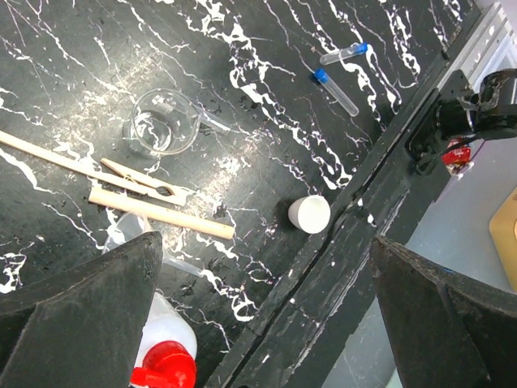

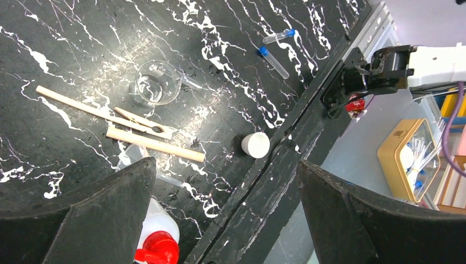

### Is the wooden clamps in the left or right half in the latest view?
Left

